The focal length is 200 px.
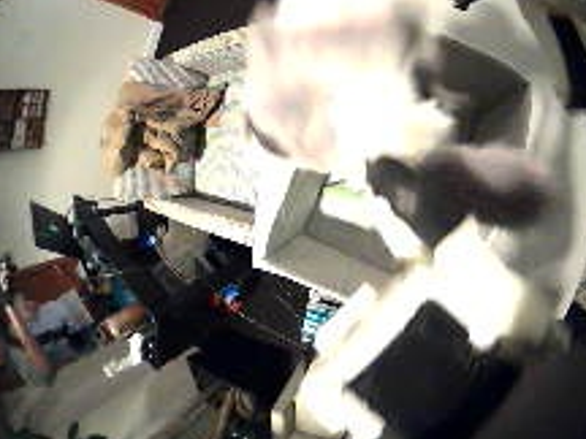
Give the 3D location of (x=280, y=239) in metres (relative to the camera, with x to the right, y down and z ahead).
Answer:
(-0.018, 0.030, 0.297)

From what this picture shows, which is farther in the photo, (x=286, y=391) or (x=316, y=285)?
(x=286, y=391)

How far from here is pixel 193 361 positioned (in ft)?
3.791

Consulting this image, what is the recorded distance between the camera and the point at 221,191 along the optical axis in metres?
0.906

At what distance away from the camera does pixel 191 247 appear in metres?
1.115

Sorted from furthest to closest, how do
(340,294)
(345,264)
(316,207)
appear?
(316,207)
(345,264)
(340,294)

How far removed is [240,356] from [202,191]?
121.3cm

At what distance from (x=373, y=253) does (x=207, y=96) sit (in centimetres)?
88.4

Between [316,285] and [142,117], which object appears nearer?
[316,285]

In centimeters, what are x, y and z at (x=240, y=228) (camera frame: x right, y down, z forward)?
(-18.0, 3.3, 68.9)

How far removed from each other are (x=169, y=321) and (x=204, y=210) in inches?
18.20

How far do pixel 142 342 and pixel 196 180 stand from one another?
0.754 meters

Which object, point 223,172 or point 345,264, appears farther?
point 223,172

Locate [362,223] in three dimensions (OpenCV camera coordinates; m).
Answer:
(0.123, 0.008, 0.356)

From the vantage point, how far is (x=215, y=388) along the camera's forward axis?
113.4cm

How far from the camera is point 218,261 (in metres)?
1.048

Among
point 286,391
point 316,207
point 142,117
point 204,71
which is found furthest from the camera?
point 286,391

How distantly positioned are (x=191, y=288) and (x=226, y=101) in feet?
2.673

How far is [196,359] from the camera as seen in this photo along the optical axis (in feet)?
3.894

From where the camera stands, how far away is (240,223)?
2.272 feet

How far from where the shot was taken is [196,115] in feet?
2.489

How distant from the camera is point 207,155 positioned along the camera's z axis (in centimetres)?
90.1

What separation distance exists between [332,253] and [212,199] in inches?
29.93
